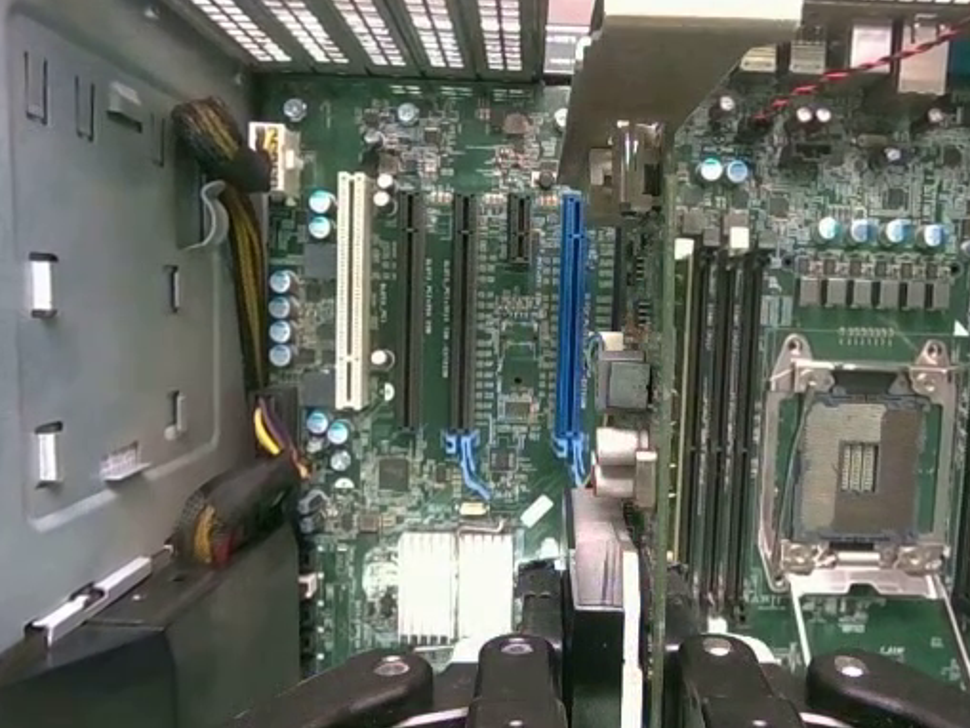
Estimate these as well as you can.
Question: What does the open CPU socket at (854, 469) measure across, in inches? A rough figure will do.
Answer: The open CPU socket at (854, 469): about 3 inches.

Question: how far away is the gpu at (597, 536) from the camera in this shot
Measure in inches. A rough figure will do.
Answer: Around 5 inches.

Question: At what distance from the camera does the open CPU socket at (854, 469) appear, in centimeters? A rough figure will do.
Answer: Somewhere near 30 centimeters.

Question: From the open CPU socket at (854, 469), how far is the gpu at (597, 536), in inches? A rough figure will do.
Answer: approx 8 inches

